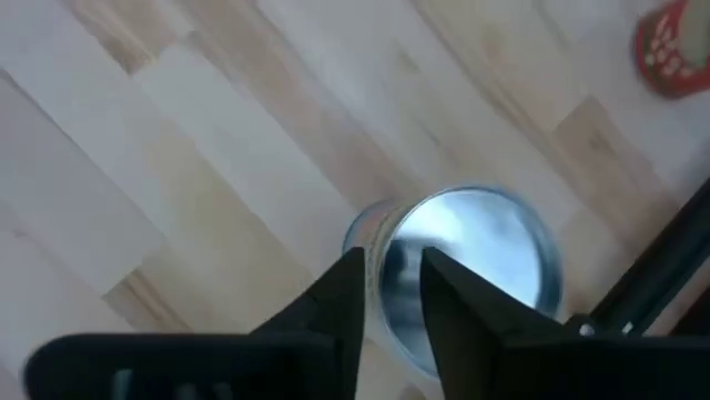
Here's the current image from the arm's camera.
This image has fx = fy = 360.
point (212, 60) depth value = 0.201 m.
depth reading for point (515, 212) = 0.127 m.
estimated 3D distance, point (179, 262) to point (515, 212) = 0.170 m.
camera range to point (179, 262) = 0.196 m.
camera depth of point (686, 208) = 0.261 m.
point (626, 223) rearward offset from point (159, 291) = 0.066 m.
